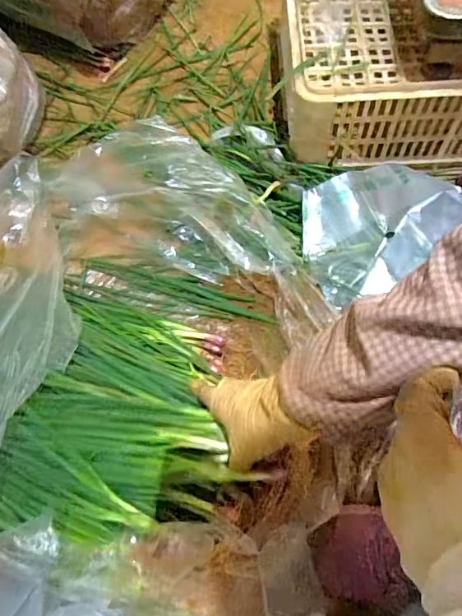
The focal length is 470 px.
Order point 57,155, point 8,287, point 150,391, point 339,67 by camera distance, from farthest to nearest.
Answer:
point 57,155, point 339,67, point 8,287, point 150,391

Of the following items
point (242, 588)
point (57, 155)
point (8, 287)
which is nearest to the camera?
point (242, 588)

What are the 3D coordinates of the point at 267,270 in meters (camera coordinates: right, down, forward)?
(0.052, -0.057, 0.671)

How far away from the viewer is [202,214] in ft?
2.204

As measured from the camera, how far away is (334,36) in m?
0.675

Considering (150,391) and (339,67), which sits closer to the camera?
(150,391)

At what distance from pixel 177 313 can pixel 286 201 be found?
24.9 cm

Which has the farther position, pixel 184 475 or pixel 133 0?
pixel 133 0

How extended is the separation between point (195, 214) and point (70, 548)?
1.451ft

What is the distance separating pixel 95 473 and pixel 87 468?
0.010 meters

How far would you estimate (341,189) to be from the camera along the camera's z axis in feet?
2.261

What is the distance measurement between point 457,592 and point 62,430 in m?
0.412

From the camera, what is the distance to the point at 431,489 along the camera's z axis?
0.623ft

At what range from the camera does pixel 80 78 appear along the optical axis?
0.908 m

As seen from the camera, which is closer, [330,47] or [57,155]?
[330,47]

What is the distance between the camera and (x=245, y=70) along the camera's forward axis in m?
0.882

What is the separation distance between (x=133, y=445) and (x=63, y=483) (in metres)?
0.082

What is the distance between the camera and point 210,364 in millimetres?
657

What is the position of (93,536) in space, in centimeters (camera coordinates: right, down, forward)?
(-13.2, 21.6, 46.1)

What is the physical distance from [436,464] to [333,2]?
29.63 inches

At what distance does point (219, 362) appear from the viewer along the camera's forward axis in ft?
2.170

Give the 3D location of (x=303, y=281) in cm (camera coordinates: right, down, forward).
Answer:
(10.4, -4.1, 66.8)

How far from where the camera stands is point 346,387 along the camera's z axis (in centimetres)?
33.5
